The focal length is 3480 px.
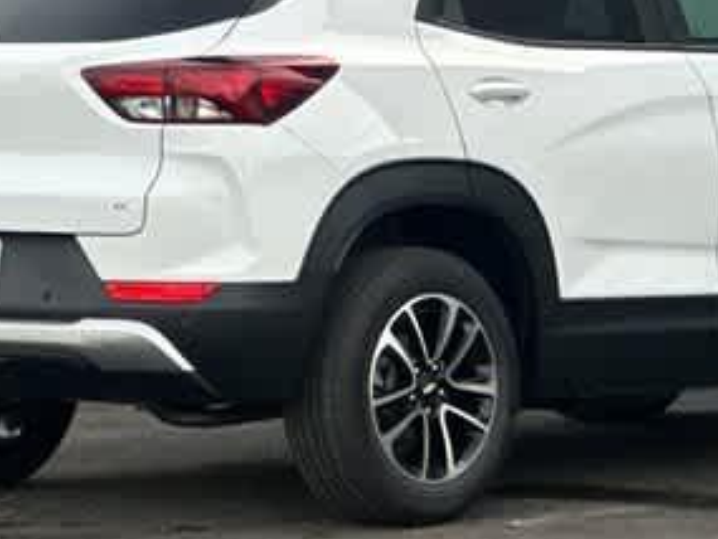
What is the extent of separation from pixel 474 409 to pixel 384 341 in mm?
429

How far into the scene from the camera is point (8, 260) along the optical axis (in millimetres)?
9072

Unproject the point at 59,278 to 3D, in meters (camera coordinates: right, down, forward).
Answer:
(-0.77, 0.02, 8.99)

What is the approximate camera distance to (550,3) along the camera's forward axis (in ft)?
32.2

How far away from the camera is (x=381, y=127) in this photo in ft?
30.0

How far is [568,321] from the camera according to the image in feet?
31.8

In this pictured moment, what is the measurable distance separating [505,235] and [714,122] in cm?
86

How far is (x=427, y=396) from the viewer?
30.5 ft

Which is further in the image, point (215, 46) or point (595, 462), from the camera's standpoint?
point (595, 462)

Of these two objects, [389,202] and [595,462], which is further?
[595,462]

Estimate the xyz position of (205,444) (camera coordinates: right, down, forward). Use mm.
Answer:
(-520, 593, 11809)

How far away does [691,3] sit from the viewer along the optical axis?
10149mm

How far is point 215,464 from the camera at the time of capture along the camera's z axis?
11183mm

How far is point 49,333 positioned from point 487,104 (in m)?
1.38

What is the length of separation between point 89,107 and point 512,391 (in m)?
1.45

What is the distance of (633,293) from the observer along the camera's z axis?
387 inches

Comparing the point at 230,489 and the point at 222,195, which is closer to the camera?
the point at 222,195

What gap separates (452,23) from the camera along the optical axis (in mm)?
9500

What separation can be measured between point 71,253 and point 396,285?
86 centimetres

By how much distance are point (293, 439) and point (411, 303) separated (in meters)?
0.48

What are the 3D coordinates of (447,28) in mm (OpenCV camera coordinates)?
(240, -656, 9470)
